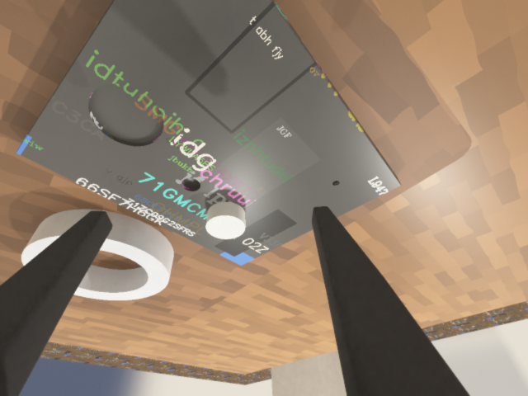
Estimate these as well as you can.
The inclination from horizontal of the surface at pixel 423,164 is 0°.
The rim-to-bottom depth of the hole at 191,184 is 5 millimeters.
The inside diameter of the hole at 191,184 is 12 millimeters.
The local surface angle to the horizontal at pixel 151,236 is 90°.
